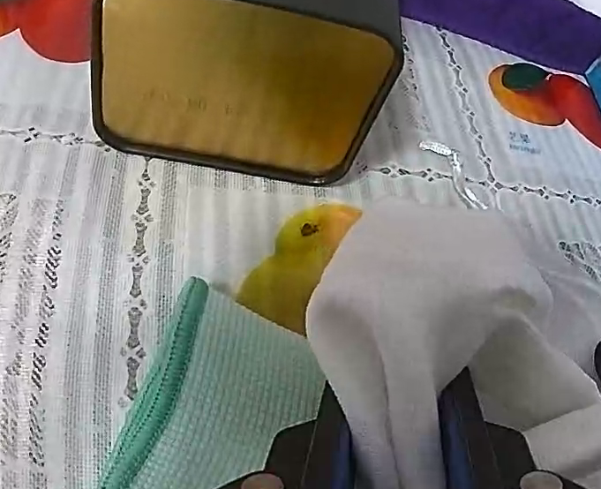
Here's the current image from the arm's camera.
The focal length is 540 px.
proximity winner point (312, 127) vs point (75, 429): point (75, 429)
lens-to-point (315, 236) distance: 16.4 cm
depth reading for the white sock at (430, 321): 10.1 cm
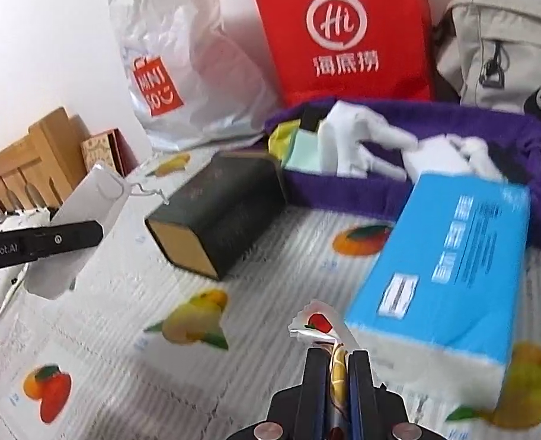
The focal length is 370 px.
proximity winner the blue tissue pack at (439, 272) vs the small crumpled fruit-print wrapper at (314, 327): the small crumpled fruit-print wrapper
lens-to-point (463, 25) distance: 37.5 cm
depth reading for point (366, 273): 27.9 cm
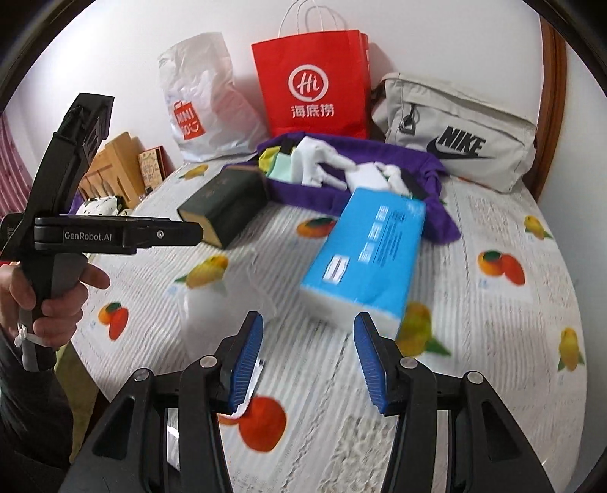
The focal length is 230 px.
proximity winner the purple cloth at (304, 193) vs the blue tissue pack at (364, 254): the blue tissue pack
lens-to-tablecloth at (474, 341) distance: 18.2 cm
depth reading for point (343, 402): 17.0 cm
